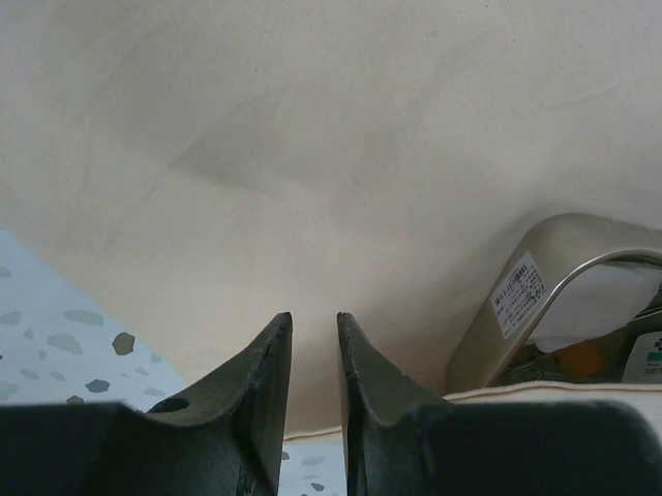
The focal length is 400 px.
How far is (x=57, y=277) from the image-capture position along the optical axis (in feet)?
0.69

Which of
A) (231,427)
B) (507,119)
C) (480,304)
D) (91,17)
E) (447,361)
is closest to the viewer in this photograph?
(231,427)

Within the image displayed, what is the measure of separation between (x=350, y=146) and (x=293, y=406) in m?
0.19

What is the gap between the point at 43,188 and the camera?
18.2 cm

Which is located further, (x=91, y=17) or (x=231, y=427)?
(x=91, y=17)

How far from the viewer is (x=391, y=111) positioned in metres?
0.17

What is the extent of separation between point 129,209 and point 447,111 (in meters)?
0.15

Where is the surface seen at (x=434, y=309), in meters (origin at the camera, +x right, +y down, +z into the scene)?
(0.056, 0.034, 0.234)

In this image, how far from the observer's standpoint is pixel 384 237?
20.5cm

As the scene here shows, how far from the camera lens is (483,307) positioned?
233 millimetres

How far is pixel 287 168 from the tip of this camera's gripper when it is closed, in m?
0.07

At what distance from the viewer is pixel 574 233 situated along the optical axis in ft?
0.62

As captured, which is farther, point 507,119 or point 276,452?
point 507,119

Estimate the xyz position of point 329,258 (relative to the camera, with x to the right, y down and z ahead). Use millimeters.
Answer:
(-4, 4, 210)

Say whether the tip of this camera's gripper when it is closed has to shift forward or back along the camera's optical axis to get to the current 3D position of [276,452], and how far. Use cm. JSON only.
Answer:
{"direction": "back", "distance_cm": 3.4}

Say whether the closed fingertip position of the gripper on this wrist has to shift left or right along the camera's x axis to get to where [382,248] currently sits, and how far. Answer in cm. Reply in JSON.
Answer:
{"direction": "right", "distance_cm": 3.1}

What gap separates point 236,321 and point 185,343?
36mm

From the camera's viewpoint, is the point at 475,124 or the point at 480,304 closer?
the point at 475,124

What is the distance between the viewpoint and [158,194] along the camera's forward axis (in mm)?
187

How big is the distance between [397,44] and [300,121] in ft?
0.16

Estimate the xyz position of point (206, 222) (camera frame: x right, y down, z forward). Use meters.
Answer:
(-0.064, -0.014, 0.196)

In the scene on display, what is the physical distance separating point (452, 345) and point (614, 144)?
140mm

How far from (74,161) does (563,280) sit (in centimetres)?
22.1

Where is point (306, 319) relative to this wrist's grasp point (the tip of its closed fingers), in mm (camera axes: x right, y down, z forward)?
(-10, 15, 85)

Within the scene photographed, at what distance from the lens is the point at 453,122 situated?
0.574ft

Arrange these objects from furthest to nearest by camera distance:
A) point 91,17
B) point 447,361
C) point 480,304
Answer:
point 447,361 > point 480,304 > point 91,17

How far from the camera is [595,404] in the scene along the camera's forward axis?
1.35 inches
